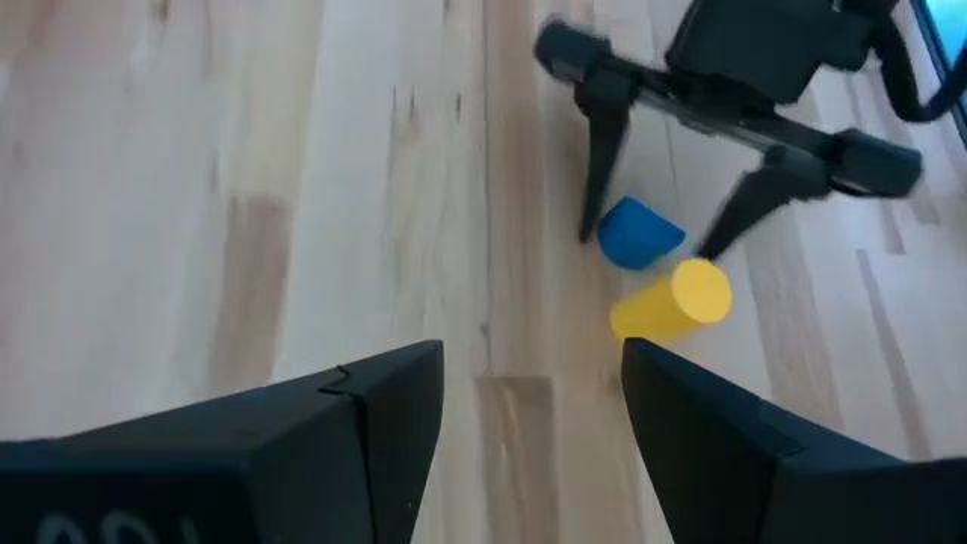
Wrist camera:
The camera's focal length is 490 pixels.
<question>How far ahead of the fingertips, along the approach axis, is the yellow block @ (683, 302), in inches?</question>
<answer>Approx. 3.9 in</answer>
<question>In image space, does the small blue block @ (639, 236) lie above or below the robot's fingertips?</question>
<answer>Above</answer>
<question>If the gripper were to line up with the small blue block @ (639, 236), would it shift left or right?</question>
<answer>Right</answer>
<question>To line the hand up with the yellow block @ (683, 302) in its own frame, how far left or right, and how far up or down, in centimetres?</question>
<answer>Right by 7.4 cm, then down by 2.7 cm</answer>
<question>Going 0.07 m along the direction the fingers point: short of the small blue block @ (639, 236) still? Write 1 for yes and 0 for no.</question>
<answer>1</answer>
